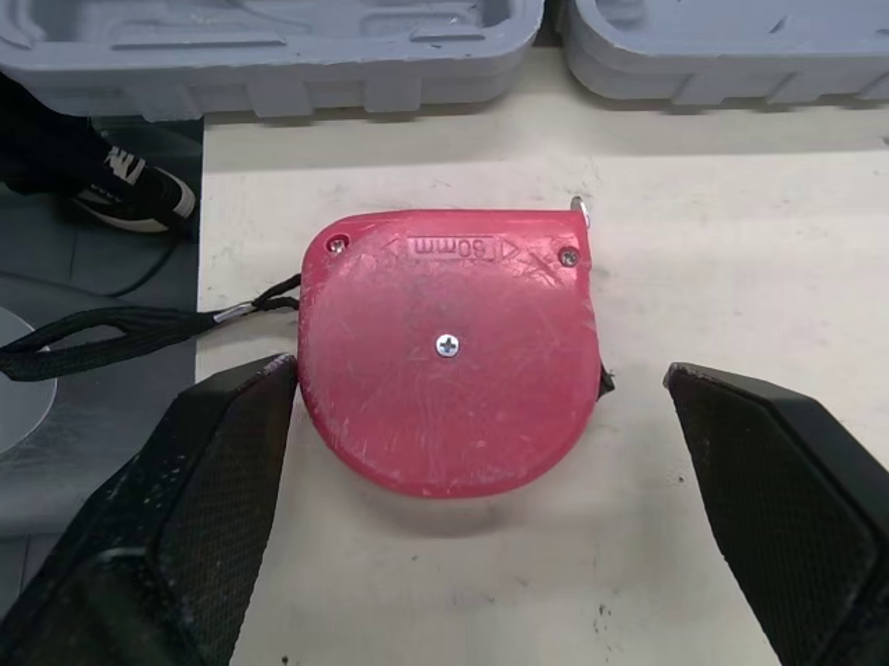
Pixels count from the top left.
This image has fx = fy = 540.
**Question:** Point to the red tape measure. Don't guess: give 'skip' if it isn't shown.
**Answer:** (452, 360)

